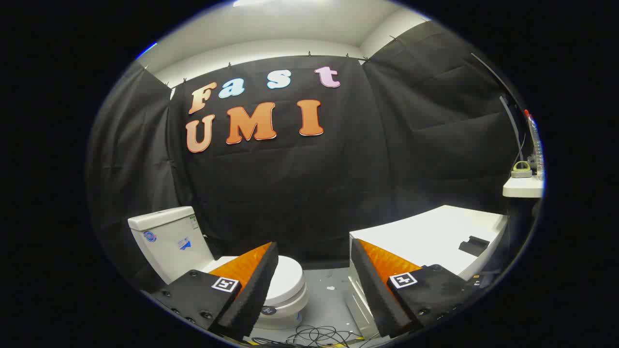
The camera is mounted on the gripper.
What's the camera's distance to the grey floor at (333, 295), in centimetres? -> 75.3 cm
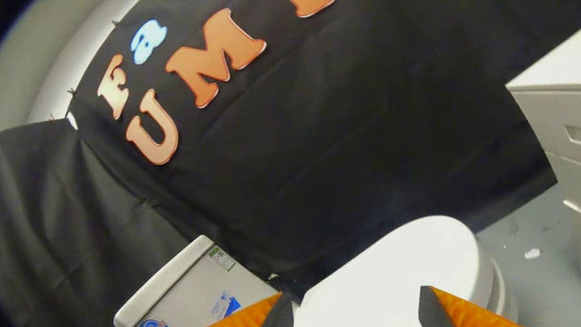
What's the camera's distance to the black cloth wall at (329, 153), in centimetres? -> 105.4 cm
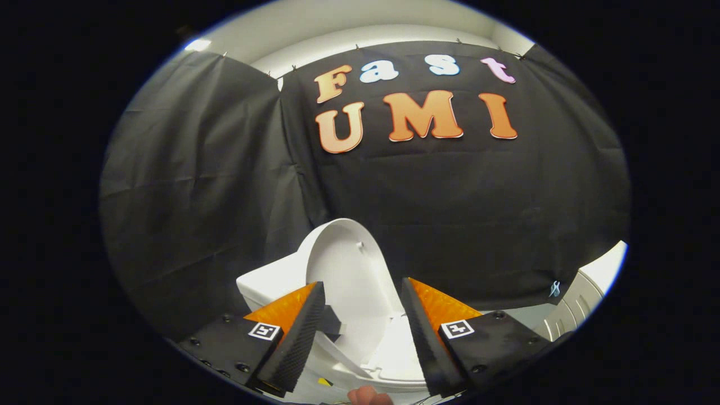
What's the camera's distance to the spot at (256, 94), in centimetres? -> 86.0 cm
